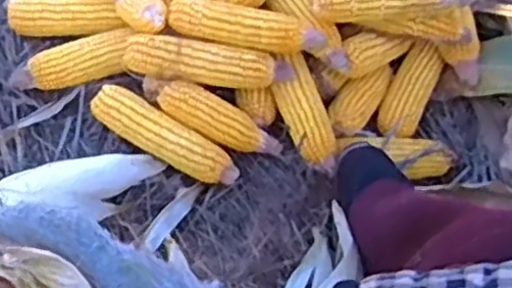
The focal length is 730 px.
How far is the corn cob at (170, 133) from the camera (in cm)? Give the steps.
Endpoints: (95, 95), (233, 181)
Actual span ≈ 21.3 cm
Span in pixels = √((233 − 95)² + (181 − 95)²) = 163 px
Depth = focal length × actual span / span in pixels = 730 × 21.3 / 163 = 95.4 cm
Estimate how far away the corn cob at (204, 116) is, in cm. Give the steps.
Endpoints: (144, 80), (279, 152)
Actual span ≈ 20.4 cm
Span in pixels = √((279 − 144)² + (152 − 80)²) = 153 px
Depth = focal length × actual span / span in pixels = 730 × 20.4 / 153 = 97.3 cm
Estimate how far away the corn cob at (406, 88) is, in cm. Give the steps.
Endpoints: (431, 42), (389, 136)
Actual span ≈ 14.8 cm
Span in pixels = √((431 − 389)² + (136 − 42)²) = 103 px
Depth = focal length × actual span / span in pixels = 730 × 14.8 / 103 = 104.9 cm
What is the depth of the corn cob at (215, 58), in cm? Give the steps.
Endpoints: (123, 51), (289, 75)
Actual span ≈ 22.2 cm
Span in pixels = √((289 − 123)² + (75 − 51)²) = 168 px
Depth = focal length × actual span / span in pixels = 730 × 22.2 / 168 = 96.5 cm
